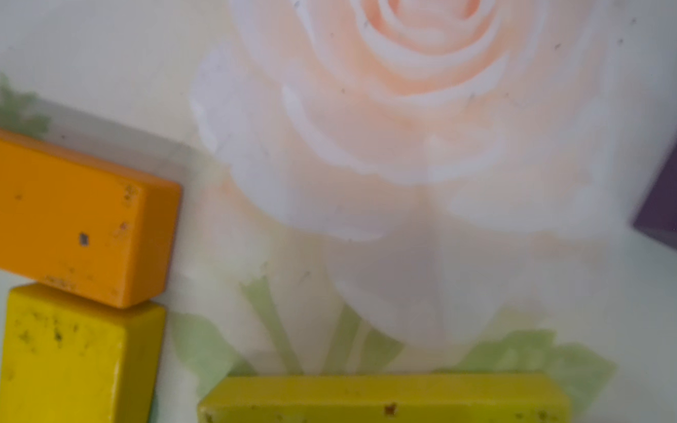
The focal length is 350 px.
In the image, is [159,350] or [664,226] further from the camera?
[159,350]

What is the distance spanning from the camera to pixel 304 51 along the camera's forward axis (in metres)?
0.091

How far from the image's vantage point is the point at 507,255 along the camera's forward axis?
0.275ft

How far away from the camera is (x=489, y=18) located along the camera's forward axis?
0.269 feet

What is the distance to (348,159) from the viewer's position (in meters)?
0.090

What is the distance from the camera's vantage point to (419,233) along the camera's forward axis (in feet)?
0.288

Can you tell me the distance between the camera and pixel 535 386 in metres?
0.076

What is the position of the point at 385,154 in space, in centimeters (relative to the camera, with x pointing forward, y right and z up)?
(8.8, 1.2, 1.3)

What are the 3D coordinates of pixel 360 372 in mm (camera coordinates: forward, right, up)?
(93, 6, -42)

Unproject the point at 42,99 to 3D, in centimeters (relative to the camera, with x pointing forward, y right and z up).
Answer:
(10.4, -7.4, 2.6)

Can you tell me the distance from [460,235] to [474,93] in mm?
32

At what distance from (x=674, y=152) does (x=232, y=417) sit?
0.122 metres

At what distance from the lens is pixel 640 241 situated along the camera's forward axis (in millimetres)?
77

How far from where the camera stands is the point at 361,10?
8.7 cm

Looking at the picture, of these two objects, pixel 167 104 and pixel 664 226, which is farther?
pixel 167 104

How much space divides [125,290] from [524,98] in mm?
106

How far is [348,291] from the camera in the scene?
0.303ft

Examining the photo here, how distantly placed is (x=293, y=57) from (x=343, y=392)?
0.255 feet

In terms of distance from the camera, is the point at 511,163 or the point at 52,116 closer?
the point at 511,163

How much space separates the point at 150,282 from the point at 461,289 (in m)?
0.082

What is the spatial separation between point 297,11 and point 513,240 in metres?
0.074
